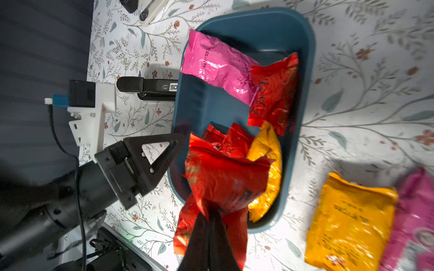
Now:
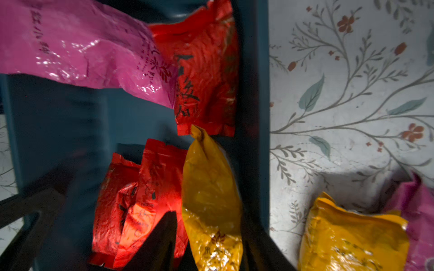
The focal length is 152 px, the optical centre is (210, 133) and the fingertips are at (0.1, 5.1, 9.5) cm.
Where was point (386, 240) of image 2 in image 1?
[375, 203]
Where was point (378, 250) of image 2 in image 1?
[367, 208]
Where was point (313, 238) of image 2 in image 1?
[321, 200]
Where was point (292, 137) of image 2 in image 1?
[315, 130]
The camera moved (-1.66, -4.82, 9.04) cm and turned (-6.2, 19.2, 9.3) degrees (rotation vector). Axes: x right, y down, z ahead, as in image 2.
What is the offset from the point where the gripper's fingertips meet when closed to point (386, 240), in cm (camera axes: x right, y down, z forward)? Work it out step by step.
In image 1: (375, 203)
Lens distortion: small
Corrected for the turn = (375, 203) rotated by (6.2, -19.2, -9.3) degrees = (294, 154)
Shift in x = 294 − 386 = -92 px
Pixels from centre = 294 − 210 = 84 px
Depth = (focal length × move right − pixels from centre × move ahead) ÷ shift = (152 × (-1.66) − 84 × 9.04) ÷ (-92) = (-252.32 − 759.36) ÷ (-92) = -1011.68 ÷ (-92) = 11.0 cm
Right of the camera ≈ 12.7 cm
Down from the camera ≈ 7.3 cm
From the fingertips = (right, down, depth) − fingertips = (12.7, 7.3, 11.0) − (0.1, 5.1, 9.5) = (12.6, 2.2, 1.5) cm
If I closed now, would that point be between the fingertips? no
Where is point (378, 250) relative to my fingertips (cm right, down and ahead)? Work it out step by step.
In image 1: (367, 208)
Lens distortion: small
Corrected for the turn = (367, 208) rotated by (6.2, -19.2, -9.3) degrees = (289, 158)
Shift in y = 158 − 250 = -92 px
Pixels from centre = 158 − 133 = 25 px
Depth = (focal length × move down − pixels from centre × move ahead) ÷ shift = (152 × (-4.82) − 25 × 9.04) ÷ (-92) = (-732.64 − 226) ÷ (-92) = -958.64 ÷ (-92) = 10.4 cm
Right of the camera ≈ 11.5 cm
Down from the camera ≈ 7.5 cm
From the fingertips = (right, down, depth) − fingertips = (11.5, 7.5, 10.4) − (0.1, 5.1, 9.5) = (11.4, 2.4, 0.9) cm
If I closed now, would that point be between the fingertips? no
